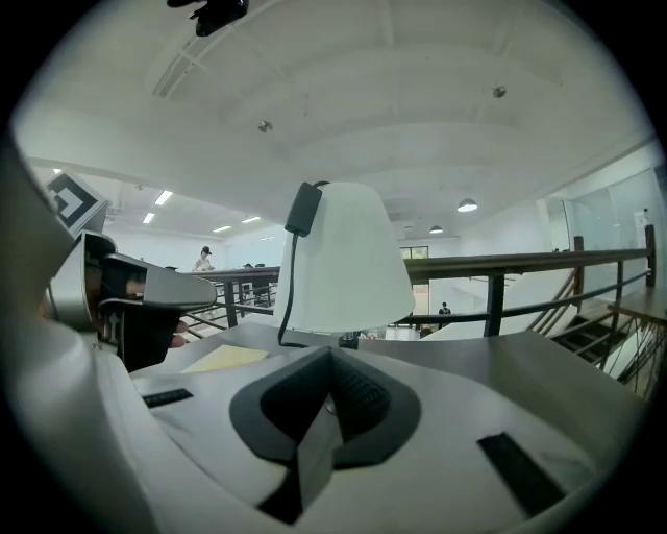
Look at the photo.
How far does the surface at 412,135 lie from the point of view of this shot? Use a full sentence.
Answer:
From the lens, the surface at 412,135 is about 228 cm away.
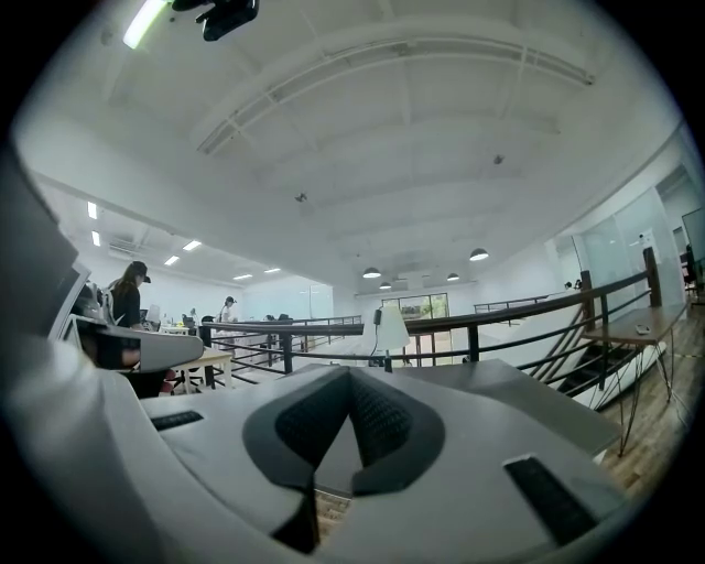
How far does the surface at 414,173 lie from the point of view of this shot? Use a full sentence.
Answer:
From the lens, the surface at 414,173 is about 264 cm away.
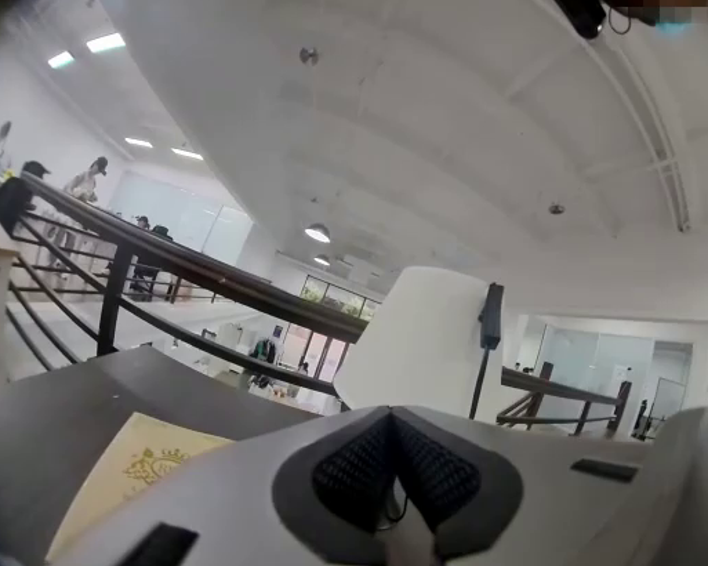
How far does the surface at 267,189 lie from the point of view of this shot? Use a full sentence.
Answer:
From the lens, the surface at 267,189 is about 385 cm away.
